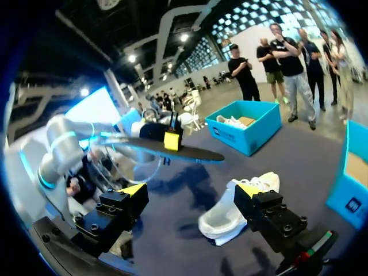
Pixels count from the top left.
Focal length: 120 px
pixel column 175, row 196 z distance from camera: 50.0 cm
point-to-point distance pixel column 92, row 107–the shoe at pixel column 224, row 214: 203.2 cm
measured distance pixel column 175, row 196 to pixel column 196, row 241: 24.0 cm
